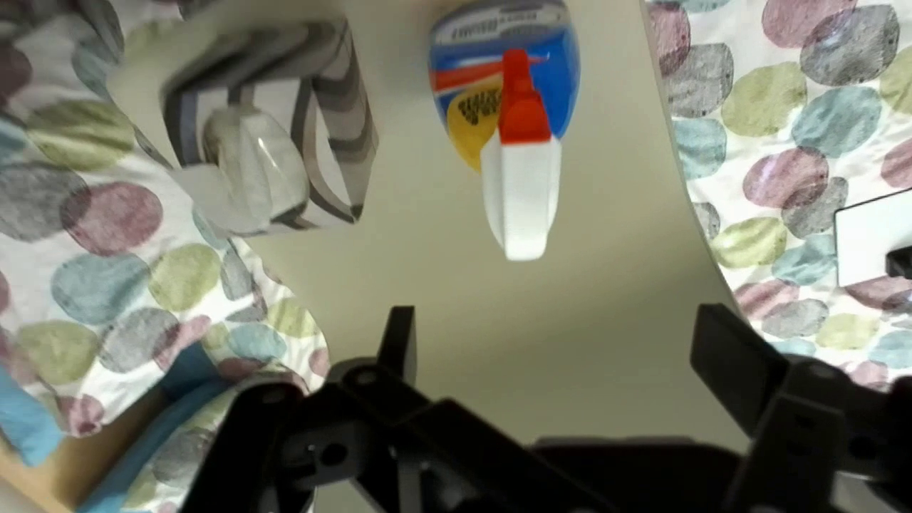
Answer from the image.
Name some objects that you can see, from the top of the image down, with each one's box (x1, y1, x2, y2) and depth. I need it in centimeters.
- polka dot fabric: [648, 0, 912, 389]; 89.6 cm
- polka dot fabric: [0, 12, 327, 436]; 89.8 cm
- tissue box: [164, 20, 378, 235]; 32.4 cm
- white card: [834, 190, 912, 287]; 102.0 cm
- blue fabric: [160, 342, 220, 401]; 135.4 cm
- blue fabric: [0, 367, 64, 467]; 97.0 cm

